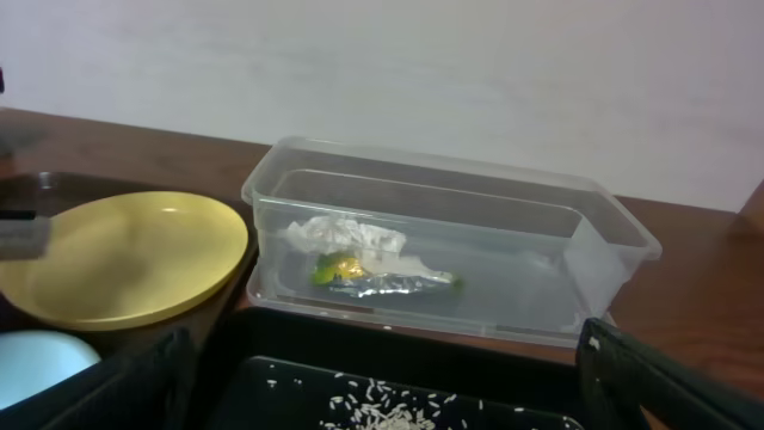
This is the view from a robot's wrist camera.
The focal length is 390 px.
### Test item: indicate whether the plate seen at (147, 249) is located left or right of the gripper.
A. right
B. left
B

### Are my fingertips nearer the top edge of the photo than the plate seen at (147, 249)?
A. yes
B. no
B

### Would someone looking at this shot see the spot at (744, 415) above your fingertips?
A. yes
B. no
B

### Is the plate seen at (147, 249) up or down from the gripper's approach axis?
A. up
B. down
B

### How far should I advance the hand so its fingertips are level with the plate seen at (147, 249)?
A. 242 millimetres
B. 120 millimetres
A

